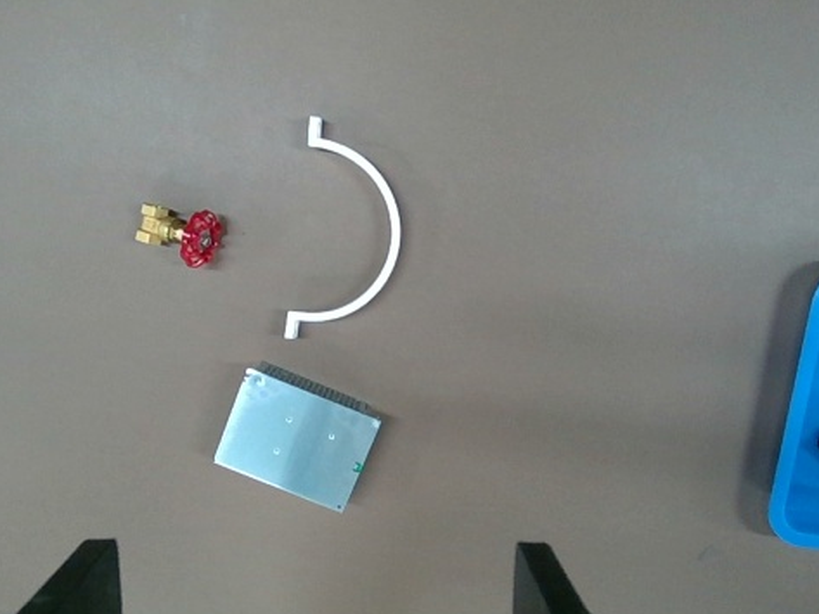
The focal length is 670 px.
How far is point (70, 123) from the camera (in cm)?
61.0
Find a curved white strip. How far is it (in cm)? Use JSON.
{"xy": [315, 140], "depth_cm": 58.8}
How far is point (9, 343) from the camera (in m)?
0.650
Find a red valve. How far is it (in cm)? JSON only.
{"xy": [201, 239], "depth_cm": 58.6}
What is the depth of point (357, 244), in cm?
61.6
